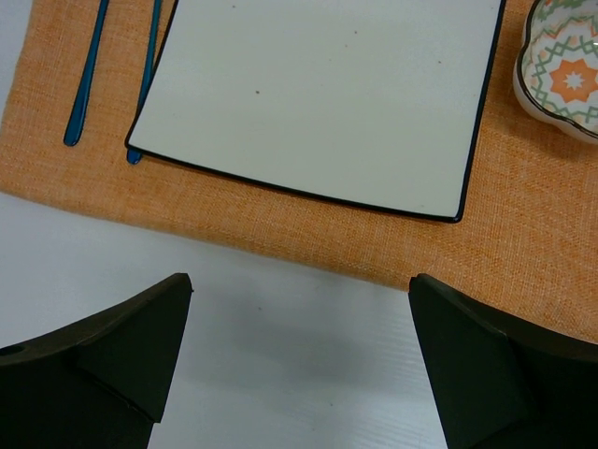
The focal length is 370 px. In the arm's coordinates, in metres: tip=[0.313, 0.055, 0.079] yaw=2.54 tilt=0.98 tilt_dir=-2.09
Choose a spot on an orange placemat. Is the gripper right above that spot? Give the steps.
Orange placemat: at (279, 215)
Spot straight below the gripper: (319, 278)
Error right in the picture ≈ -0.024 m
Error up in the picture ≈ 0.040 m
Picture right, in the arm's axes = (cos(yaw), sin(yaw)) = (cos(2.54), sin(2.54)) = (-0.824, 0.566)
Picture up, in the arm's axes = (-sin(yaw), cos(yaw)) = (-0.566, -0.824)
Move = error right × picture right + error up × picture up = -0.024 × (-0.824, 0.566) + 0.040 × (-0.566, -0.824) = (-0.003, -0.047) m
New position = tip + move = (0.313, 0.055) + (-0.003, -0.047) = (0.310, 0.008) m
Distance to move = √((-0.003)² + (-0.047)²) = 0.047 m
Lined up (within 0.02 m)? 0.047 ≥ 0.02, so no
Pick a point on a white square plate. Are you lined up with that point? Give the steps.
White square plate: at (318, 84)
Spot straight below the gripper: (319, 278)
Error right in the picture ≈ 0.002 m
Error up in the picture ≈ 0.128 m
Picture right, in the arm's axes = (cos(yaw), sin(yaw)) = (cos(2.54), sin(2.54)) = (-0.824, 0.566)
Picture up, in the arm's axes = (-sin(yaw), cos(yaw)) = (-0.566, -0.824)
Move = error right × picture right + error up × picture up = 0.002 × (-0.824, 0.566) + 0.128 × (-0.566, -0.824) = (-0.074, -0.104) m
New position = tip + move = (0.313, 0.055) + (-0.074, -0.104) = (0.239, -0.049) m
Distance to move = √((-0.074)² + (-0.104)²) = 0.128 m
Lined up (within 0.02 m)? 0.128 ≥ 0.02, so no
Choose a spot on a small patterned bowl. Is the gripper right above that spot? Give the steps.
Small patterned bowl: at (565, 76)
Spot straight below the gripper: (319, 278)
Error right in the picture ≈ 0.159 m
Error up in the picture ≈ 0.125 m
Picture right, in the arm's axes = (cos(yaw), sin(yaw)) = (cos(2.54), sin(2.54)) = (-0.824, 0.566)
Picture up, in the arm's axes = (-sin(yaw), cos(yaw)) = (-0.566, -0.824)
Move = error right × picture right + error up × picture up = 0.159 × (-0.824, 0.566) + 0.125 × (-0.566, -0.824) = (-0.202, -0.013) m
New position = tip + move = (0.313, 0.055) + (-0.202, -0.013) = (0.111, 0.042) m
Distance to move = √((-0.202)² + (-0.013)²) = 0.202 m
Lined up (within 0.02 m)? 0.202 ≥ 0.02, so no
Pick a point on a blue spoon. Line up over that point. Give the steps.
Blue spoon: at (84, 76)
Spot straight below the gripper: (319, 278)
Error right in the picture ≈ -0.173 m
Error up in the picture ≈ 0.151 m
Picture right, in the arm's axes = (cos(yaw), sin(yaw)) = (cos(2.54), sin(2.54)) = (-0.824, 0.566)
Picture up, in the arm's axes = (-sin(yaw), cos(yaw)) = (-0.566, -0.824)
Move = error right × picture right + error up × picture up = -0.173 × (-0.824, 0.566) + 0.151 × (-0.566, -0.824) = (0.057, -0.222) m
New position = tip + move = (0.313, 0.055) + (0.057, -0.222) = (0.370, -0.167) m
Distance to move = √(0.057² + (-0.222)²) = 0.229 m
Already lined up (within 0.02 m)? 0.229 ≥ 0.02, so no
